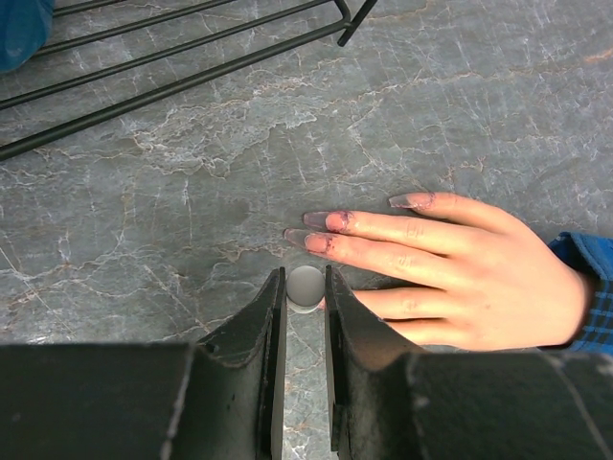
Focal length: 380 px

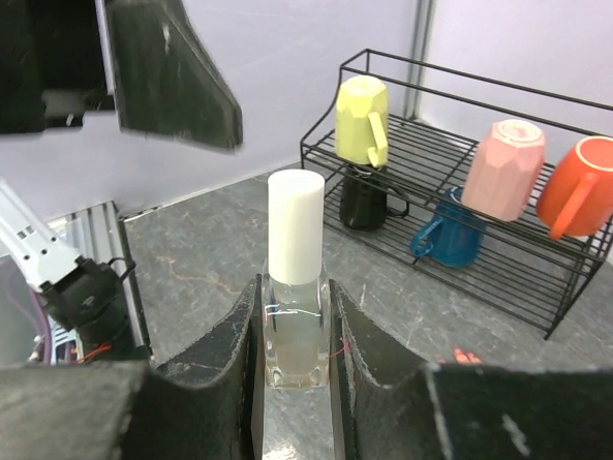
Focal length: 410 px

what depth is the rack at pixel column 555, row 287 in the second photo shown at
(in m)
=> ~0.617 metres
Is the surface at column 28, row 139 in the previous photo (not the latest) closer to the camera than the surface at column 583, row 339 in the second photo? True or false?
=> true
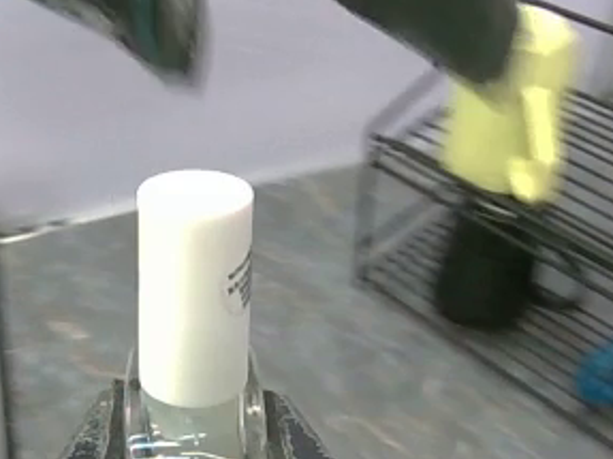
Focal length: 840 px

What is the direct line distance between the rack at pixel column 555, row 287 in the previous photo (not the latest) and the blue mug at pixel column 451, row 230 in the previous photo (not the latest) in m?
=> ~0.191 metres
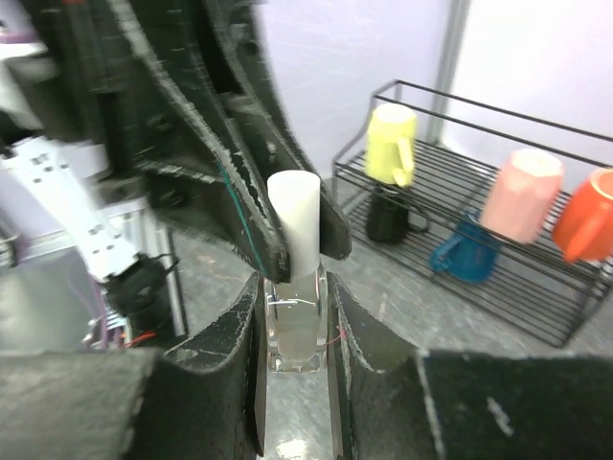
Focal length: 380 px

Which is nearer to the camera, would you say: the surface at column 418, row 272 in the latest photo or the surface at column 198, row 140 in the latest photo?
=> the surface at column 198, row 140 in the latest photo
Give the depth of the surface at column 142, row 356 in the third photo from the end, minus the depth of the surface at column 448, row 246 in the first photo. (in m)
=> 0.373 metres
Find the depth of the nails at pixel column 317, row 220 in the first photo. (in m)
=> ~0.203 metres
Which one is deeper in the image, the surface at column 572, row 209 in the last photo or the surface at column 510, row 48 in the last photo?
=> the surface at column 510, row 48 in the last photo
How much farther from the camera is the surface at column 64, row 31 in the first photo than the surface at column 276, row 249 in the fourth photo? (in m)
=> 0.063 metres
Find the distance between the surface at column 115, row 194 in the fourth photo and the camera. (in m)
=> ~0.148 metres
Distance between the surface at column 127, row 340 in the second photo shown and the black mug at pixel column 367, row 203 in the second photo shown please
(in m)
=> ~0.423 metres
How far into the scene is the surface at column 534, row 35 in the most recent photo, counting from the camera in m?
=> ~0.677 metres
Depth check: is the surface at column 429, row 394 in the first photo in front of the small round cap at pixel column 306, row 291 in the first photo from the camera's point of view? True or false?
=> true
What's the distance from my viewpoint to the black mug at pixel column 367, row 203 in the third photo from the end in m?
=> ~0.665 metres
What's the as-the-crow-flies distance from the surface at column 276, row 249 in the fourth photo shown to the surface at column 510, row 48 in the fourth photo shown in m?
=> ~0.834 metres
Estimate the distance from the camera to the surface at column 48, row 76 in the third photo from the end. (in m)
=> ~0.156 metres
